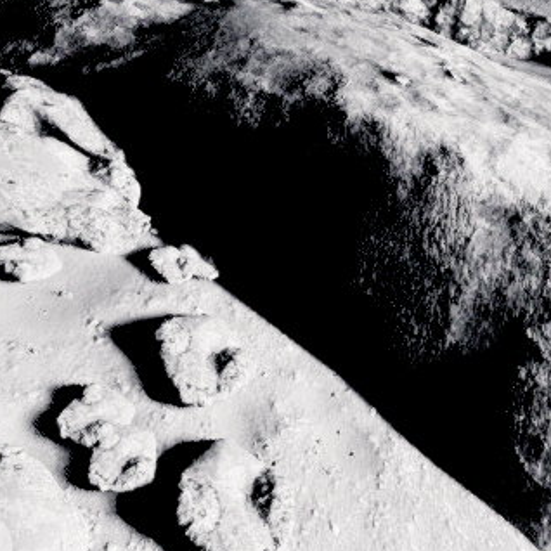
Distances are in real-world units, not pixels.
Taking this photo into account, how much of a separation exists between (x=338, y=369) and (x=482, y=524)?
2048 millimetres

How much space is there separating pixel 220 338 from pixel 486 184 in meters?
3.42

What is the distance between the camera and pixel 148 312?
19.0 feet

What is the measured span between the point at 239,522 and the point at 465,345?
9.72 ft

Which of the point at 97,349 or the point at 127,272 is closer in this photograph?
the point at 97,349

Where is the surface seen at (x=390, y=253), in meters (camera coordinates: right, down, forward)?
(1.32, -0.27, 6.13)

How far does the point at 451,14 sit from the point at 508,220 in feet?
49.9

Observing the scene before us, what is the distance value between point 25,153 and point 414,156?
164 inches

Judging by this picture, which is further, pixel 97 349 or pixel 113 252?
pixel 113 252

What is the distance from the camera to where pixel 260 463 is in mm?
4855

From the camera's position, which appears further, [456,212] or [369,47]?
[369,47]

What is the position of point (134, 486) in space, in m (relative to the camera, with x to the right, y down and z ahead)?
(-0.94, 1.44, 4.42)

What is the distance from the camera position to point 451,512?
5492 millimetres

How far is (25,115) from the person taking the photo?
6.70 metres

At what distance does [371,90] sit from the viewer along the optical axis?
6.78m

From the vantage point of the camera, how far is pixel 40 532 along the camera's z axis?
377 cm

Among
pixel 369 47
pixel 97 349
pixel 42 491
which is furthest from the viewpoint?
pixel 369 47

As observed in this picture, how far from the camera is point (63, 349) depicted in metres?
5.14

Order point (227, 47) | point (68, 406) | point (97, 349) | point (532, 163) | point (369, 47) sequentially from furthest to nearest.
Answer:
point (369, 47) → point (227, 47) → point (532, 163) → point (97, 349) → point (68, 406)

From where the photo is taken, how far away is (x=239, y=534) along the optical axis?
14.2ft

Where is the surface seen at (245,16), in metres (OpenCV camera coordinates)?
(-0.44, -3.91, 8.05)

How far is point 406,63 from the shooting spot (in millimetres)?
8000

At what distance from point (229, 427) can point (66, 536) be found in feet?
5.34
